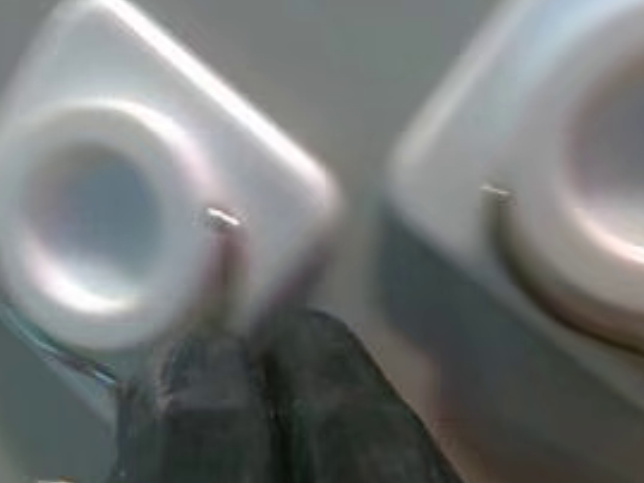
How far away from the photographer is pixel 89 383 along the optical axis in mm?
103

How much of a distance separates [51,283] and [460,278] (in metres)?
0.042

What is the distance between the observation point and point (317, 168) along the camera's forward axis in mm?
98

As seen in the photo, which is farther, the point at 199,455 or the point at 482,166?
the point at 482,166

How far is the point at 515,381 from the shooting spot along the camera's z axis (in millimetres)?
98

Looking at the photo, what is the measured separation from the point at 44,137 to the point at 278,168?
0.025 metres

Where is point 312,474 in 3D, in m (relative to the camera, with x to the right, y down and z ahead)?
(-0.001, 0.018, 0.072)

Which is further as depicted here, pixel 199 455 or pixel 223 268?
pixel 223 268

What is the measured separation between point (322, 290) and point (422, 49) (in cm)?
2.6

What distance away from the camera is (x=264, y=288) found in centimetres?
9.8

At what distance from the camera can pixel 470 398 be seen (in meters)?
0.099

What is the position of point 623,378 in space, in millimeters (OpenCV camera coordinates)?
(28, 13, 94)

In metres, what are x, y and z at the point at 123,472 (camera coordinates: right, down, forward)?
(-0.015, 0.018, 0.072)

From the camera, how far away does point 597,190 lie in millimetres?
88

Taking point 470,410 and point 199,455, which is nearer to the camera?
point 199,455

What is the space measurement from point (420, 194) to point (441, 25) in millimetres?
16

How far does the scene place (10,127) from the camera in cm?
10.3

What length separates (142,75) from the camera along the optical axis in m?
0.101

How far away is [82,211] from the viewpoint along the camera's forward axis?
0.101 m

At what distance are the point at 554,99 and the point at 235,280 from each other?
0.112ft
